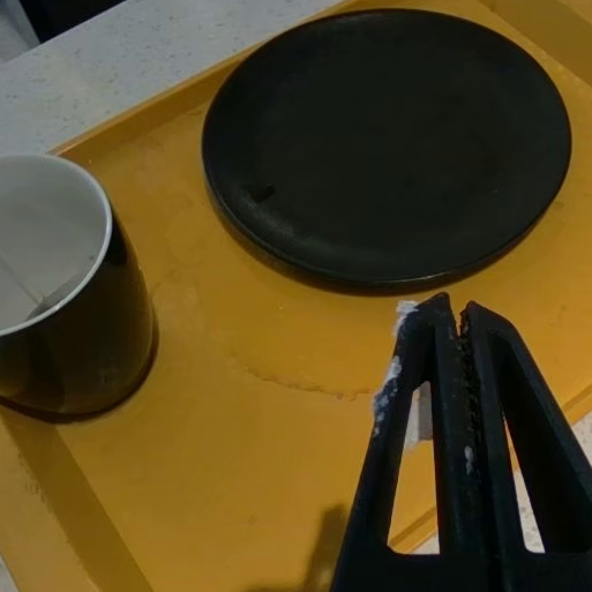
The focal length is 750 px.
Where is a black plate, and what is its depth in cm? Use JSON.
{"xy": [389, 128], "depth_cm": 42.5}
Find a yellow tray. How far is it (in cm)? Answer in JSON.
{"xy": [163, 506], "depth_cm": 33.2}
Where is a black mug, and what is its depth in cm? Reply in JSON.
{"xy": [9, 284], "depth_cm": 33.8}
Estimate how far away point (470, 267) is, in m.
0.378
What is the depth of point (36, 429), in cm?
33.7
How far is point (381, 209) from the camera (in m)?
0.397
